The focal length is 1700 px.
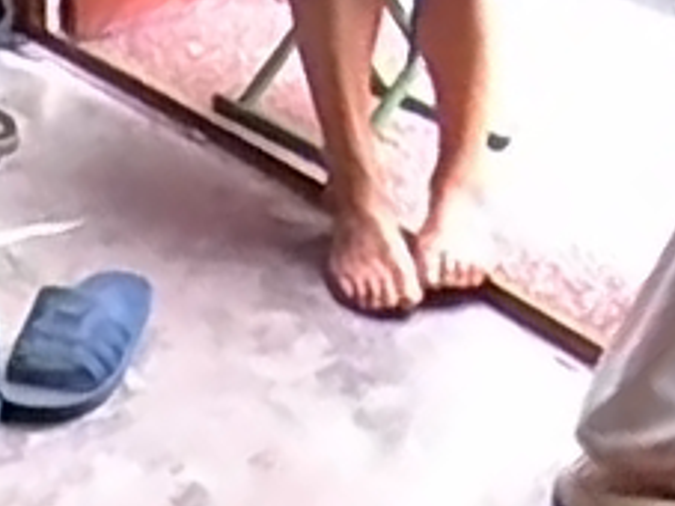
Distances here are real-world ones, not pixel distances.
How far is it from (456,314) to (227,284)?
0.791 feet

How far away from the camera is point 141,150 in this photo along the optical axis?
214.0 cm

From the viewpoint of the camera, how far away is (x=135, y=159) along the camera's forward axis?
2.124 meters

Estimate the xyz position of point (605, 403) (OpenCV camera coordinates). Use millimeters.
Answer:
(227, 127, 1451)

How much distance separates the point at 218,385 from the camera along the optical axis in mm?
1637

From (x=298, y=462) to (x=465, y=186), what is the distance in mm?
445

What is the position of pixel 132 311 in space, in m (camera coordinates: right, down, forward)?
(-0.203, 0.057, 1.699)

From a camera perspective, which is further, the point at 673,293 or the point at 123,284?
the point at 123,284

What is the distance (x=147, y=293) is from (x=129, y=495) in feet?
0.915

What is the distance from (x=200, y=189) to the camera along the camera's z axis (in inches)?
81.75

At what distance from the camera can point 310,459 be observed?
154.8 cm

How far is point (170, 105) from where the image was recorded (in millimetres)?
2248

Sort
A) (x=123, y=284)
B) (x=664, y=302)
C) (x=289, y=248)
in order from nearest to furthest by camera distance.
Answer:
(x=664, y=302) < (x=123, y=284) < (x=289, y=248)

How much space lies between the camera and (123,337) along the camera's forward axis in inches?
65.86

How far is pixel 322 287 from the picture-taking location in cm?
180.8

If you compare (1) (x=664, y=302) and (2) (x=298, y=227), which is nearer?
(1) (x=664, y=302)

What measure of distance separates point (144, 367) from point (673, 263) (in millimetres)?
529

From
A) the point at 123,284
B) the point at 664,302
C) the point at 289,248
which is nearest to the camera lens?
the point at 664,302

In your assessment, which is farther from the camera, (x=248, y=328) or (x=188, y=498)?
(x=248, y=328)

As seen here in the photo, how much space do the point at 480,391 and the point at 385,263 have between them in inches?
7.10

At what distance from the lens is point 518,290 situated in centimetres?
185.6

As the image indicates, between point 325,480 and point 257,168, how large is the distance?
66.4cm

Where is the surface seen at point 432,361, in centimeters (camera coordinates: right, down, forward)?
(9.5, 10.8, 170.6)
